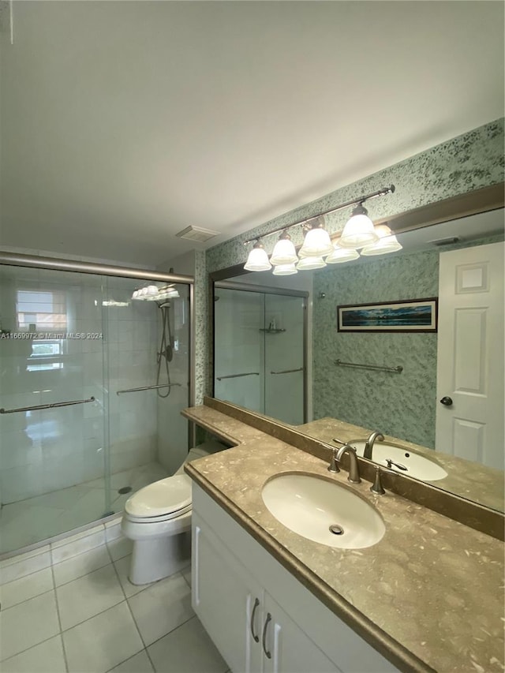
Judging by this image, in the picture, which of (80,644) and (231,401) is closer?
(80,644)

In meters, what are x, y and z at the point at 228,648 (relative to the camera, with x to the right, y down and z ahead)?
(-0.10, 1.24, 1.03)

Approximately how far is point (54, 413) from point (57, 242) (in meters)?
1.52

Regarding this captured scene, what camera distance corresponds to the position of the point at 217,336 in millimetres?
2307

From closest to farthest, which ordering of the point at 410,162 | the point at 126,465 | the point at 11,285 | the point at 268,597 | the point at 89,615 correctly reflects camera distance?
the point at 268,597 < the point at 410,162 < the point at 89,615 < the point at 11,285 < the point at 126,465

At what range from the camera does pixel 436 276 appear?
1029 millimetres

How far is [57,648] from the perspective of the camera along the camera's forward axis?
4.04 feet

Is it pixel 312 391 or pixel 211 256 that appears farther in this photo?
pixel 211 256

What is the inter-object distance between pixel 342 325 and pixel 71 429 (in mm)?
2611

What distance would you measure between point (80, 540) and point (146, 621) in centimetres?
85

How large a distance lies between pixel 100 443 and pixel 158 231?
204 cm

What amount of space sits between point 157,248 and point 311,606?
250 centimetres

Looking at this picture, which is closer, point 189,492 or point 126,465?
point 189,492

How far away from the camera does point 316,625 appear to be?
0.69 metres

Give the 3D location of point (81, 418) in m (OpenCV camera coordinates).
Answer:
(-1.63, 0.78, 2.49)

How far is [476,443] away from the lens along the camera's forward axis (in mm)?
950

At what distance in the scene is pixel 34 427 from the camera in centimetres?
231

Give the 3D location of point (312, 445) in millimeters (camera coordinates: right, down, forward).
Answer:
(320, 577, 1386)

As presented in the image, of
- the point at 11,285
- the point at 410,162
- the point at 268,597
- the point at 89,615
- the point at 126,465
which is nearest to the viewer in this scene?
the point at 268,597

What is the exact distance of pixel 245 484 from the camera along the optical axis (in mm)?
1093

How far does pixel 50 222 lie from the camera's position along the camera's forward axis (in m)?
1.79

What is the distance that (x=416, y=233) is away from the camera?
108cm

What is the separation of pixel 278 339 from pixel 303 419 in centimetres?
56
